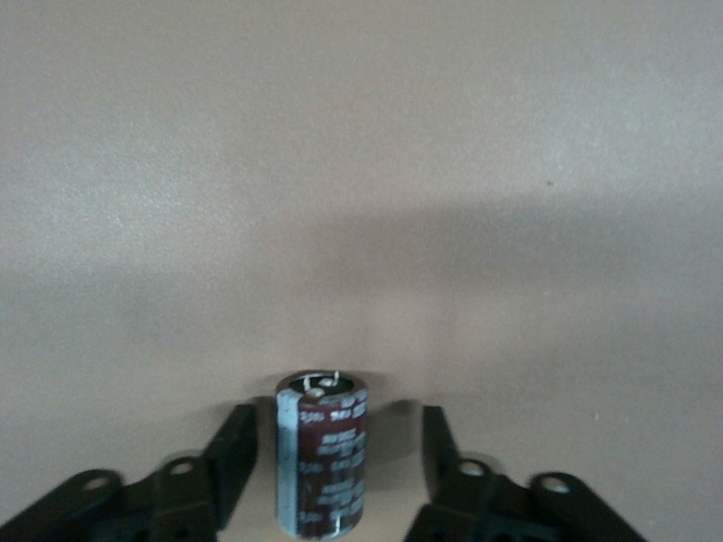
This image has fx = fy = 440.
How far is the brown capacitor from where the picture was taken? Answer "N/A" if you can't see it. Answer: 13.4 cm
Estimate how far the surface at (173,213) lies from the surface at (232,221) in the physical scene. Answer: 2.0 cm
